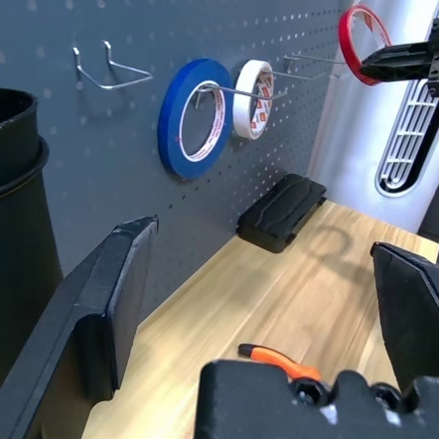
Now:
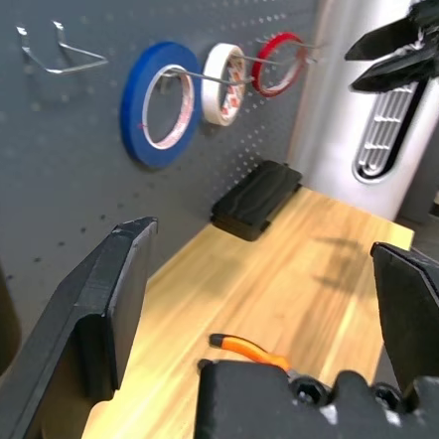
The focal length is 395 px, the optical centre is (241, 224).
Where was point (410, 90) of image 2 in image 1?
[432, 104]
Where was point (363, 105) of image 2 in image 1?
[385, 120]
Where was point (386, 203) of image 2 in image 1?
[409, 216]
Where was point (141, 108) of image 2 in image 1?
[178, 122]
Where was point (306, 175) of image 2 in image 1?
[329, 188]
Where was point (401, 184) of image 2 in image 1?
[424, 197]
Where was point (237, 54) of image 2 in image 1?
[267, 69]
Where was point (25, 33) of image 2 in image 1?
[78, 52]
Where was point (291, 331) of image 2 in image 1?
[319, 342]
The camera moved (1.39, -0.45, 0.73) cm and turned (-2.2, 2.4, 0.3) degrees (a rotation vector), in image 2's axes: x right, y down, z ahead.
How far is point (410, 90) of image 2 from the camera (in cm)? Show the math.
Same point in image 1: (432, 104)
Lens distortion: small
With the camera's turn undone = (432, 104) rotated by (2.2, -2.4, -0.3) degrees = (414, 89)
Parallax in x = 414 - 410 = 4 px, too small to triangulate
Depth by eye: about 88.3 cm
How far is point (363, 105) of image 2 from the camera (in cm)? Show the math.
Same point in image 1: (385, 120)
Lens distortion: small
With the camera's turn undone = (385, 120) rotated by (2.2, -2.4, -0.3) degrees = (367, 105)
Parallax in x = 367 - 363 = 4 px, too small to triangulate
Depth by eye: about 88.0 cm
